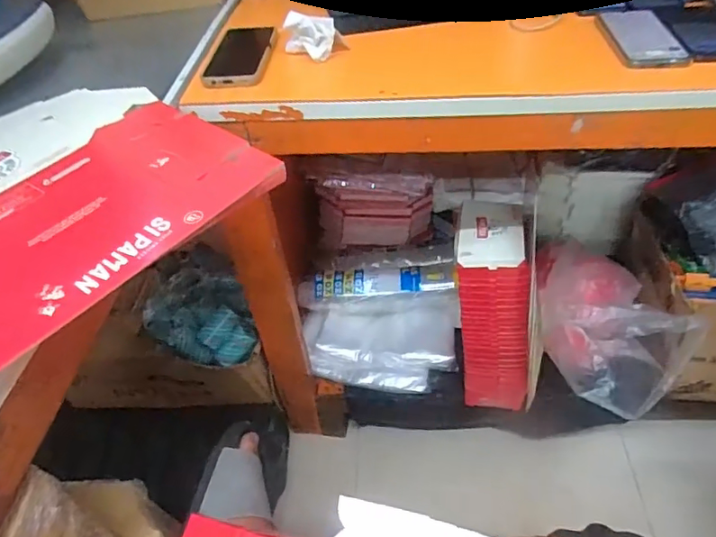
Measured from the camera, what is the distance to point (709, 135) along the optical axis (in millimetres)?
638

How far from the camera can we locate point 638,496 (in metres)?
1.04

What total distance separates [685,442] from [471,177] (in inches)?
30.65

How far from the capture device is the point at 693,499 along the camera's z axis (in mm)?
1049

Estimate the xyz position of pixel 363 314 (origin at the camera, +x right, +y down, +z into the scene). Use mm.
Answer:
(13, 108, 1225)

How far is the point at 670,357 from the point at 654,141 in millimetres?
491

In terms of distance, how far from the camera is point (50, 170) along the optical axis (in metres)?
0.54

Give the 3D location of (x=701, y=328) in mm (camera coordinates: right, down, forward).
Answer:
(586, 102, 878)

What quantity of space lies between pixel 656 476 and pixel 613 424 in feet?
0.40

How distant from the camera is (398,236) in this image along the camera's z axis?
129.2cm

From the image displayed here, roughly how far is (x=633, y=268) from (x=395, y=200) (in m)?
0.54

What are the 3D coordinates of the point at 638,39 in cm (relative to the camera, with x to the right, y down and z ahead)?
(36.5, -29.7, 67.0)

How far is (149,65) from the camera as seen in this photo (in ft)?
2.38

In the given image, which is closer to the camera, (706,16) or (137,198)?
(137,198)

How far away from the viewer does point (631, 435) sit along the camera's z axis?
111.3 cm

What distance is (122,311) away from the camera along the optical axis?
1.12 metres

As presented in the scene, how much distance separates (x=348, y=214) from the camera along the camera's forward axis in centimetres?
124.9

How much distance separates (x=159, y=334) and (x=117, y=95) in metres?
0.51

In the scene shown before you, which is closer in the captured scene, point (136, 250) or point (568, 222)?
point (136, 250)

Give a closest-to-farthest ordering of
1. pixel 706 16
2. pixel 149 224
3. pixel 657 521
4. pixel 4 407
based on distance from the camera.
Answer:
pixel 4 407, pixel 149 224, pixel 706 16, pixel 657 521

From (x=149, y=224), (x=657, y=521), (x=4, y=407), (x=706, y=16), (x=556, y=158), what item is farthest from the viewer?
(x=556, y=158)

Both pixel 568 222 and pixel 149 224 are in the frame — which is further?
pixel 568 222

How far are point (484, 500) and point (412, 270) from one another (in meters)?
0.51
